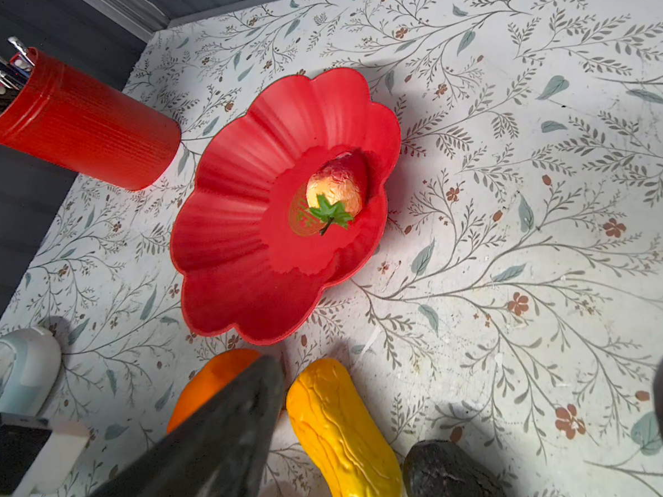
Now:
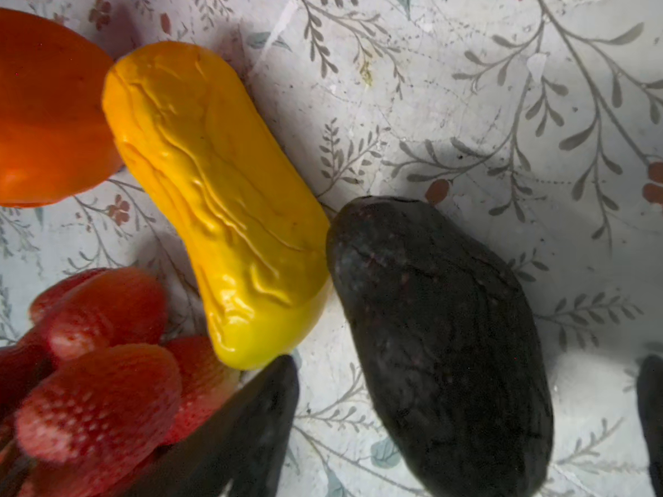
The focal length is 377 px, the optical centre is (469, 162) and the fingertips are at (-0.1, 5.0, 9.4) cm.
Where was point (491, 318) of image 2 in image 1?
out of view
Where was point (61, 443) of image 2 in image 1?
out of view
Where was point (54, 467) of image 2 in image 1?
out of view
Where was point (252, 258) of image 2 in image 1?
[366, 483]
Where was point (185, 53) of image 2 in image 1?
[328, 365]
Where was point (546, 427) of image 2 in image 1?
out of view
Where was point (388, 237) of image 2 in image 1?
[436, 461]
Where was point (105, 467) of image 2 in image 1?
out of view
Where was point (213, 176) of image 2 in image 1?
[347, 436]
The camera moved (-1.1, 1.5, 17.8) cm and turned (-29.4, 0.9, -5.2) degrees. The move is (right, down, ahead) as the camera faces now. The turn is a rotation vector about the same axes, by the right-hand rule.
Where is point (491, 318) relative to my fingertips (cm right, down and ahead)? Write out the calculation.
Match in image 1: out of view, so can't triangulate
Depth by eye ≈ 9.9 cm
Right of the camera ≈ 0.6 cm
Down from the camera ≈ 3.9 cm
Offset = (right, down, depth) − fingertips = (0.6, 3.9, 9.9) − (-0.1, 5.0, 9.4) = (0.7, -1.1, 0.5) cm
Between the fingers? maybe
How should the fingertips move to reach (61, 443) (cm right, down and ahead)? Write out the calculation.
Match in image 1: out of view, so can't triangulate
Depth by eye ≈ 10.4 cm
Right of the camera ≈ -11.3 cm
Down from the camera ≈ 7.3 cm
Offset = (right, down, depth) − fingertips = (-11.3, 7.3, 10.4) − (-0.1, 5.0, 9.4) = (-11.2, 2.3, 1.0) cm
Between the fingers? no
